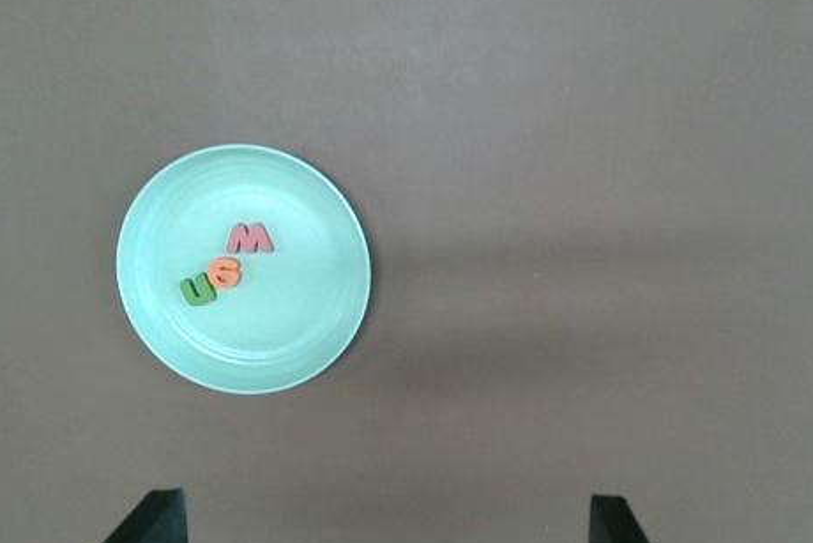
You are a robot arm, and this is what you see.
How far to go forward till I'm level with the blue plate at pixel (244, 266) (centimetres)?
39.2 cm
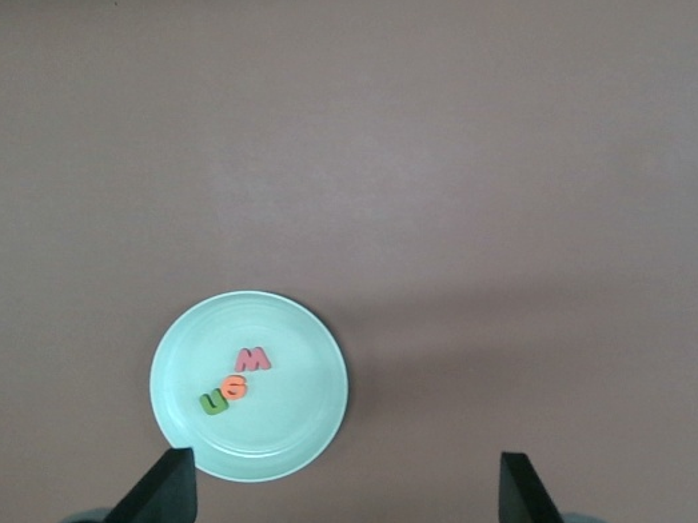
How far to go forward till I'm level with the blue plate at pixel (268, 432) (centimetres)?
36.6 cm
